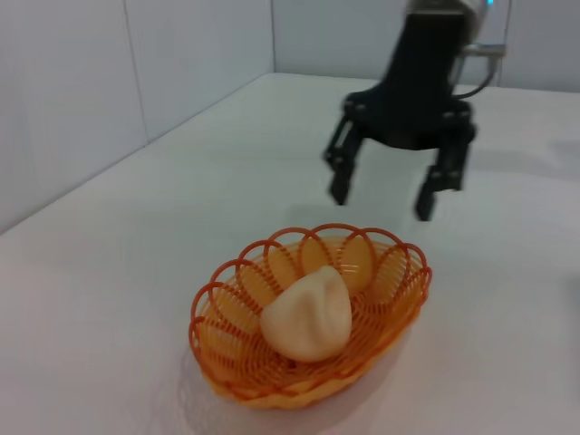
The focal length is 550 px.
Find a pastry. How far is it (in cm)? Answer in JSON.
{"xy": [308, 314], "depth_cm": 32.7}
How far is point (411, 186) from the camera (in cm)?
56.4
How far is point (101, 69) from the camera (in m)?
0.58
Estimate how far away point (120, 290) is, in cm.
42.3
